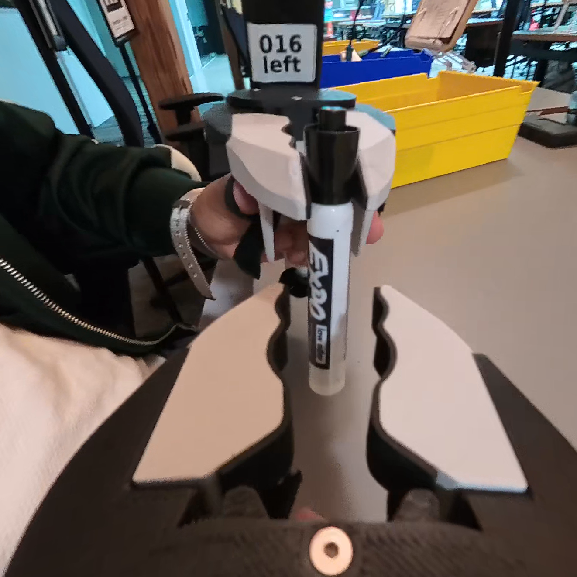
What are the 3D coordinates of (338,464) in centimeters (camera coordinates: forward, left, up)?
(19.2, -3.0, -10.1)

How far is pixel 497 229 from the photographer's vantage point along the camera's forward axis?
367 mm

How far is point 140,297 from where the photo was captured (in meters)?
1.617

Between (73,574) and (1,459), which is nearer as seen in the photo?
(73,574)

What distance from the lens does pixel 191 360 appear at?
93mm

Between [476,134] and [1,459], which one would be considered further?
[476,134]

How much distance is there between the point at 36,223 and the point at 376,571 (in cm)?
40.1

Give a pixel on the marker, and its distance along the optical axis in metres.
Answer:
(328, 342), 0.150 metres

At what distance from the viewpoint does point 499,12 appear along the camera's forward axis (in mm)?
4040

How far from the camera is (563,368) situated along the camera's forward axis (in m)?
0.213

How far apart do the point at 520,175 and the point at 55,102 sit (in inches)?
203.07

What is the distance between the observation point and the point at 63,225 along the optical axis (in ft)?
1.178

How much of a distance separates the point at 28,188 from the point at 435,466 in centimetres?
39.5

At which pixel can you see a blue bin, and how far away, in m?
[372,68], 0.794 m

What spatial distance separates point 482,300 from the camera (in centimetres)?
28.1

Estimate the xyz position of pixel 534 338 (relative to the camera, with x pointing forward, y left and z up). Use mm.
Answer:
(238, -185, -38)

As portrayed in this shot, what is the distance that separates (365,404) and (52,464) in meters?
0.174

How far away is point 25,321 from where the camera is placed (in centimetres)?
27.4

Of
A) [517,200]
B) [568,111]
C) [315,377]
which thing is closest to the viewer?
[315,377]
